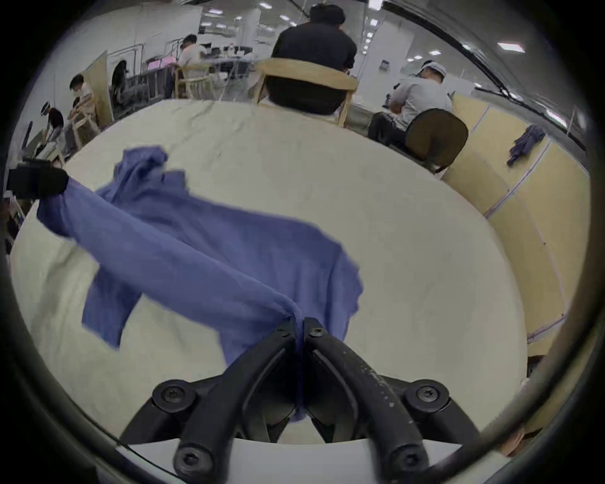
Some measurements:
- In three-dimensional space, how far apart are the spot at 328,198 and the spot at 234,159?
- 20.5 centimeters
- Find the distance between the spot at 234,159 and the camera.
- 31.9 centimeters
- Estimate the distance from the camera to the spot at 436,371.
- 16.5 centimeters
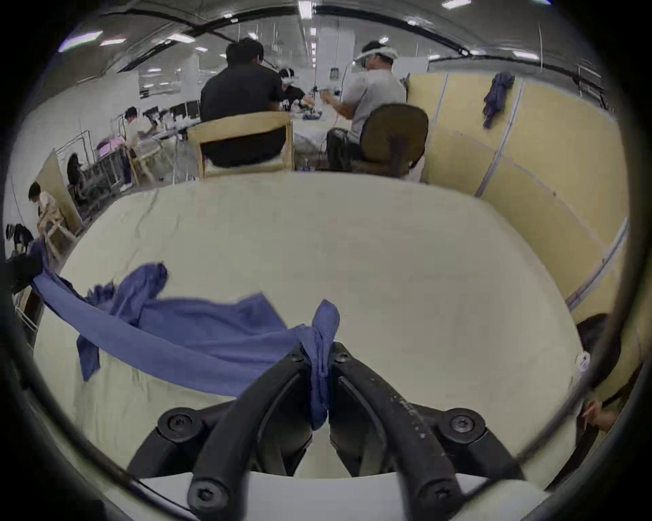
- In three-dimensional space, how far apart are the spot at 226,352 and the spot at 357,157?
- 120.3 centimeters
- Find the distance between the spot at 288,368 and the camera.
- 8.0 centimeters
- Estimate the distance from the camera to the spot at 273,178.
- 63.3 centimeters
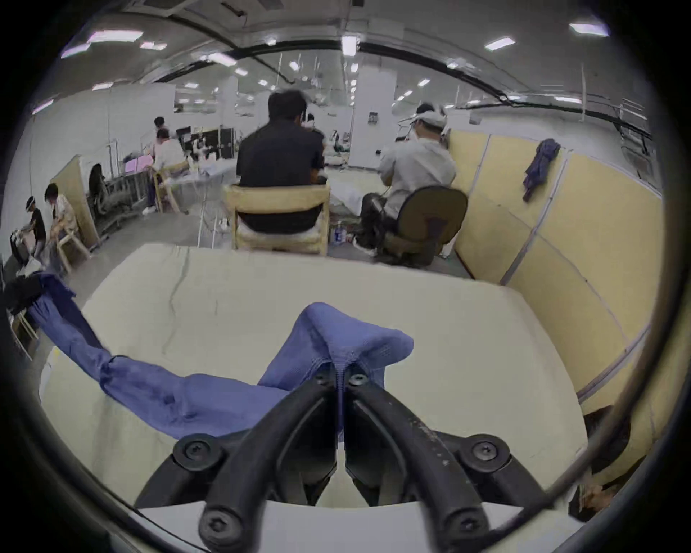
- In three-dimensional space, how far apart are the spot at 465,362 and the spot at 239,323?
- 63.5 centimeters
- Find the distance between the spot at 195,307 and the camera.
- 50.6 centimeters
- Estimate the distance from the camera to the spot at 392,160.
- 108.5 centimeters
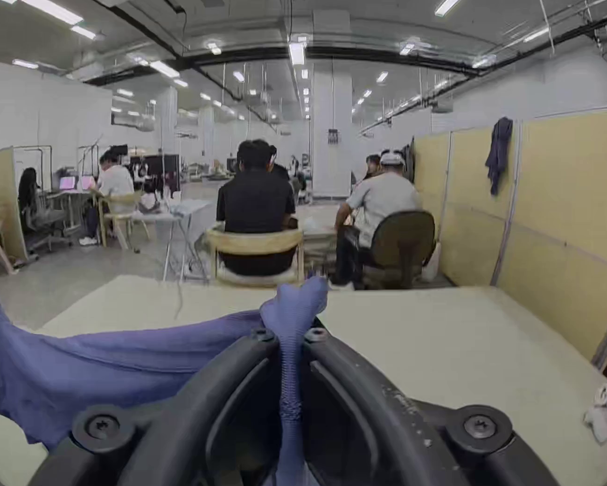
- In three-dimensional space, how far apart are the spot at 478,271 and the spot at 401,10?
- 683.2 centimeters
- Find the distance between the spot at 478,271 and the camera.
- 174.4 centimeters
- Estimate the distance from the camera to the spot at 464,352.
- 74.9 centimeters
